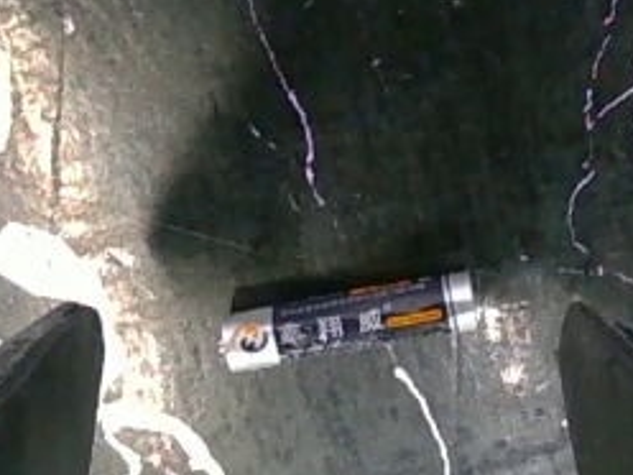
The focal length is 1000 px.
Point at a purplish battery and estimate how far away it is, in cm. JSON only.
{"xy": [261, 335], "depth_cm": 16.5}
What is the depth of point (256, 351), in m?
0.165
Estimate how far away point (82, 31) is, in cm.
15.8
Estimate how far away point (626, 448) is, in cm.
11.8
